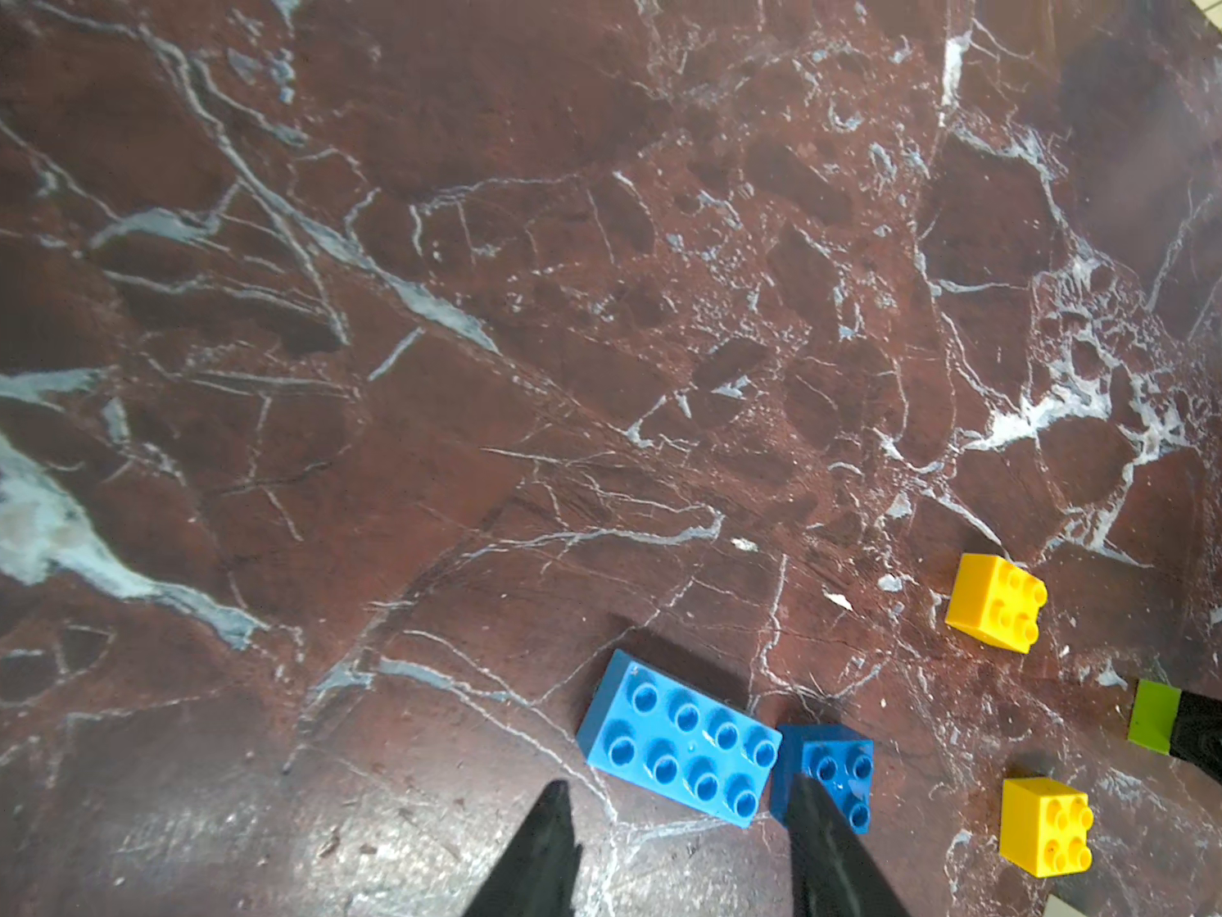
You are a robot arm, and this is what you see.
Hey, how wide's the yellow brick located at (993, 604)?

Maybe 0.038 m.

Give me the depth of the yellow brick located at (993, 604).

About 0.236 m.

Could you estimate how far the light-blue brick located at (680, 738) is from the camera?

It's about 0.180 m away.

